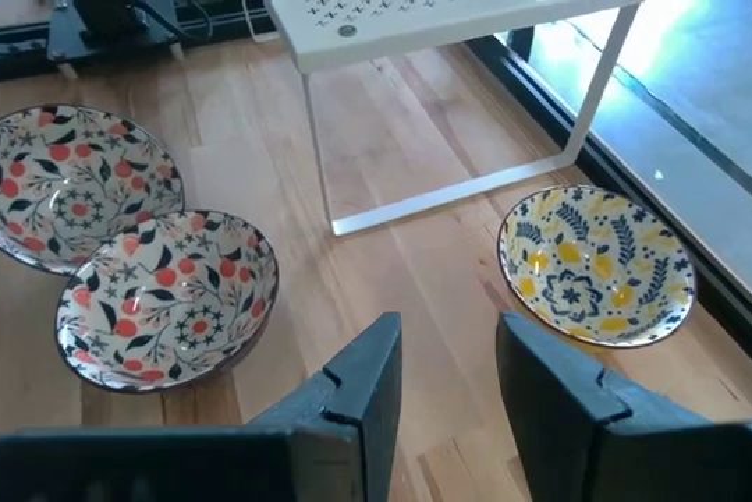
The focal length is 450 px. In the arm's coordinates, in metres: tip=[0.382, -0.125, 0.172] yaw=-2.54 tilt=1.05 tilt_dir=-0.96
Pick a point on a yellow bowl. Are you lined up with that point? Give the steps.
Yellow bowl: at (596, 265)
Going straight down, the gripper lands at: (434, 493)
Offset right in the image ~ 0.119 m
Offset up in the image ~ 0.143 m
Image right, in the arm's axes = (cos(yaw), sin(yaw)) = (cos(-2.54), sin(-2.54)) = (-0.824, -0.566)
Image up, in the arm's axes = (-sin(yaw), cos(yaw)) = (0.566, -0.824)
Move = offset right * image right + offset up * image up = 0.119 * (-0.824, -0.566) + 0.143 * (0.566, -0.824) = (-0.017, -0.185) m
New position = tip + move = (0.382, -0.125) + (-0.017, -0.185) = (0.365, -0.310) m
Length of the move = sqrt((-0.017)**2 + (-0.185)**2) = 0.186 m
Lined up (within 0.02 m)? 0.186 >= 0.02, so no
